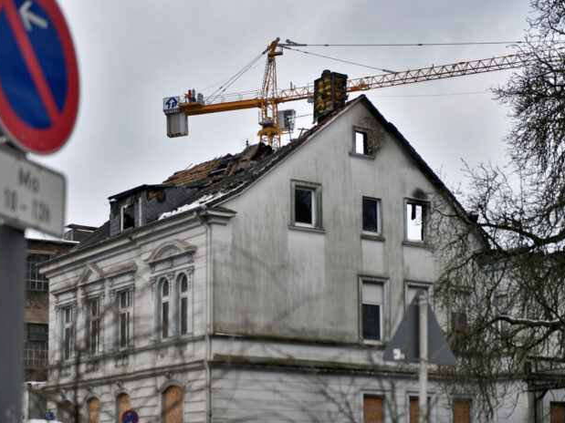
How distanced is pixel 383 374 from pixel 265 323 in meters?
1.54

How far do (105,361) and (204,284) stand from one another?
49.8 m

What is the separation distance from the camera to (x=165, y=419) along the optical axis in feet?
41.0

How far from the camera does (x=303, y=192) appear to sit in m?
69.8

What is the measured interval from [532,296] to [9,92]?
116ft

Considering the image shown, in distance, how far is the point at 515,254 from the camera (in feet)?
146

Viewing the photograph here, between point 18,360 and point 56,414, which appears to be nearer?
point 18,360

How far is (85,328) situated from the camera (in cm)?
1058

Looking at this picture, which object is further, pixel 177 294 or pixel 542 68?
pixel 177 294

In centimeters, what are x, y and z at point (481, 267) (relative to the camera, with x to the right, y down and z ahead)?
(439, 124, 4804)

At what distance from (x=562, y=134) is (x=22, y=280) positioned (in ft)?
119

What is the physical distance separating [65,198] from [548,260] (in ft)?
115

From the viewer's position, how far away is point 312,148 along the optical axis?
6999 centimetres

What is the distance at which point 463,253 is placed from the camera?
4923 cm

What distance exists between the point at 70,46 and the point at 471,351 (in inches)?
1478

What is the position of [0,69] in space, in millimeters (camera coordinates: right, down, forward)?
(-1111, -559, 8567)

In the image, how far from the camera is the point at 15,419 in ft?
28.8

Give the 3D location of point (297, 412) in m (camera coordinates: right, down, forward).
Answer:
(0.08, 1.09, 11.78)

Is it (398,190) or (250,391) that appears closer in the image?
(250,391)

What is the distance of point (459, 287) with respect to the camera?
48516 millimetres

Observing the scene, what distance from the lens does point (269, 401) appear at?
436 inches

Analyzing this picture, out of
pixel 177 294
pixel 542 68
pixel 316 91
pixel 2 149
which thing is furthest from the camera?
pixel 316 91

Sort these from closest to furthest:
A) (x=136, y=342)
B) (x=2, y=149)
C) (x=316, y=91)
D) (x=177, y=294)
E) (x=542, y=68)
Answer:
(x=2, y=149) < (x=136, y=342) < (x=542, y=68) < (x=177, y=294) < (x=316, y=91)
